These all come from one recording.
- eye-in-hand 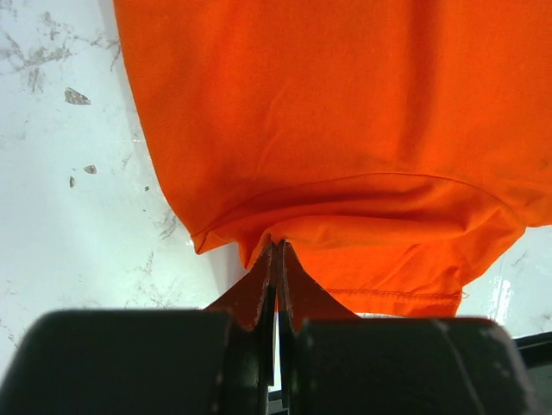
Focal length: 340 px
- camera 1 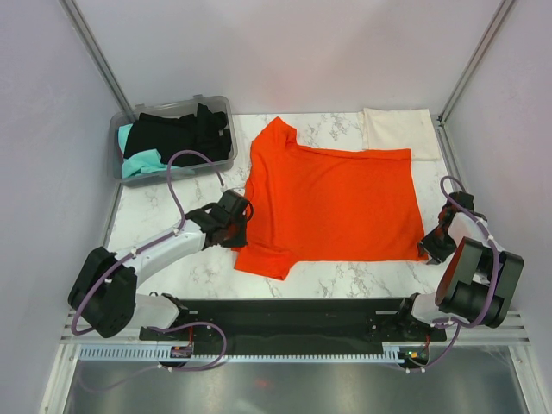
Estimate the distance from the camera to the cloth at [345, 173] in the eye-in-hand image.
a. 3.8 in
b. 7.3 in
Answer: b
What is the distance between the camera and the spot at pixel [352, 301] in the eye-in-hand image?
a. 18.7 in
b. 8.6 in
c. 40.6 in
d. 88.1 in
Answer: b
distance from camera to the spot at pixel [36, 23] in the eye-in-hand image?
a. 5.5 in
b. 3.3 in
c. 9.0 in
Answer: a
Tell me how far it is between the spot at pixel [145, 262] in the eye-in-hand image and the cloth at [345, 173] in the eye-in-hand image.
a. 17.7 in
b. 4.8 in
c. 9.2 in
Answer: b
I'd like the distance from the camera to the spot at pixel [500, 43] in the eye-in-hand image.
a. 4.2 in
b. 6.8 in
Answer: b
